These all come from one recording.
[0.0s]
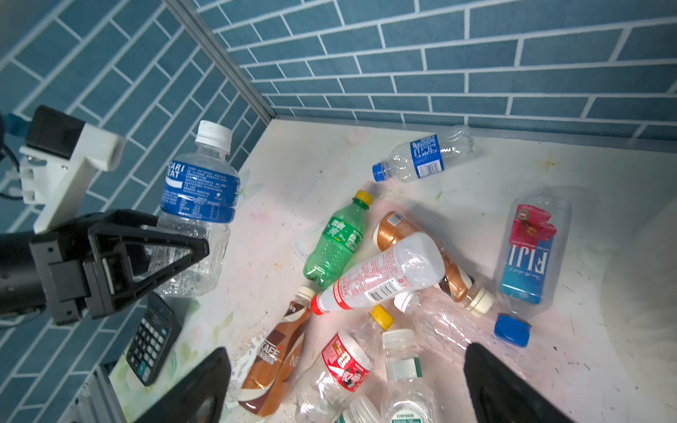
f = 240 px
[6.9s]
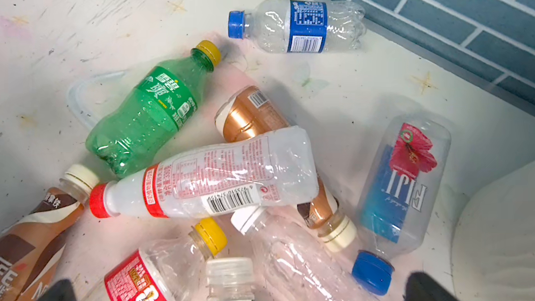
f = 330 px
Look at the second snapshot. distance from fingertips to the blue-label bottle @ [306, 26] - 12.6 inches.
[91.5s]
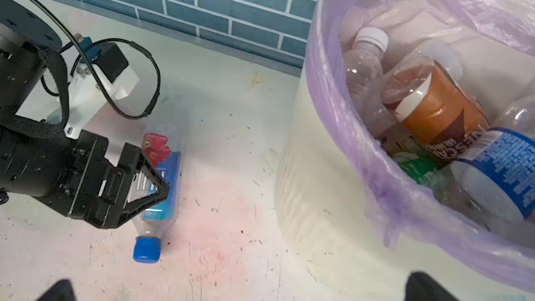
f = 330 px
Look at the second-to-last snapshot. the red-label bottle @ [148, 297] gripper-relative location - Left 2.5 inches, down 5.7 inches and forward 3.9 inches.
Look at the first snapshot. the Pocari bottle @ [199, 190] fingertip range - 7.1 inches.
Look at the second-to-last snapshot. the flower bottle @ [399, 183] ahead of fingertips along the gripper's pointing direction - 7.0 inches.
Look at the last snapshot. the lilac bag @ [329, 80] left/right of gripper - Right.
